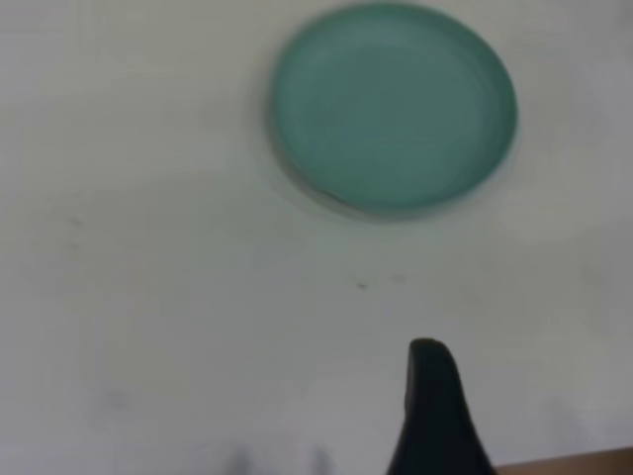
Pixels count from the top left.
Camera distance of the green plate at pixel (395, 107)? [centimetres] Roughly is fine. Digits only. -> 49
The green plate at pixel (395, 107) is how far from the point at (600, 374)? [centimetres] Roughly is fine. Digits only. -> 25
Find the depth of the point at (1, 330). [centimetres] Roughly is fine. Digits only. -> 40
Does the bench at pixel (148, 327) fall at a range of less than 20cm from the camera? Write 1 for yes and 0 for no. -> 0
